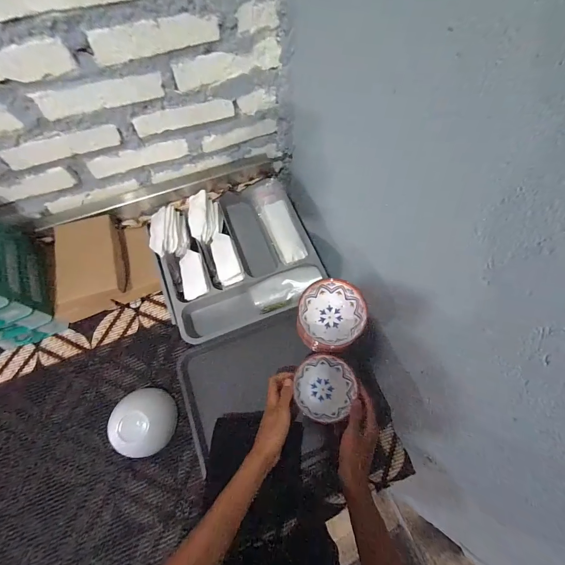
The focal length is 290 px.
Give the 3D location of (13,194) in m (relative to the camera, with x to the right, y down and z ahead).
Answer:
(-0.528, -0.172, 0.588)

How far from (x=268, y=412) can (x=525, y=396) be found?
346 mm

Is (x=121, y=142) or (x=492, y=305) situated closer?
(x=492, y=305)

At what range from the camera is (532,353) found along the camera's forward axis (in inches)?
11.41

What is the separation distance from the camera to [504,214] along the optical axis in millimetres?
273

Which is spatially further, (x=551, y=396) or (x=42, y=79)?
(x=42, y=79)

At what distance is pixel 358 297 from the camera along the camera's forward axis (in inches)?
20.11

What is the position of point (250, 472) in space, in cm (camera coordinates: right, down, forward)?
(-4.6, 27.7, 41.1)

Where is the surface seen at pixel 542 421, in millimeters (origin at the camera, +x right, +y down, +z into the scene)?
(292, 157, 311)

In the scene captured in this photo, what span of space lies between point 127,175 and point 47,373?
0.45m

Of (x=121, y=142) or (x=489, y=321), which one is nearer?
(x=489, y=321)

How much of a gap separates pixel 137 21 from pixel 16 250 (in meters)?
0.47

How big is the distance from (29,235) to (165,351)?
36.9 centimetres

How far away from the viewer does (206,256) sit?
679mm

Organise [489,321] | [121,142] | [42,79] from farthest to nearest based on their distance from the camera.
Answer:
[121,142]
[42,79]
[489,321]

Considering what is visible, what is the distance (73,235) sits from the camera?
2.067 feet

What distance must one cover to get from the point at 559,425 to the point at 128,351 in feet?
2.34

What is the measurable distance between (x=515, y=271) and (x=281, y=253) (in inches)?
16.76

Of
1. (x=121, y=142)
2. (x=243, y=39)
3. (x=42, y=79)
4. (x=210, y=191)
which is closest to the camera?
(x=42, y=79)

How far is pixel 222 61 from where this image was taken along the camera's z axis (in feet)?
1.72

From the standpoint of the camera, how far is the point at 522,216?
0.842 ft

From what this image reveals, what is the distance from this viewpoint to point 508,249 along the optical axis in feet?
0.91

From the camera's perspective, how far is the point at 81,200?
649 millimetres
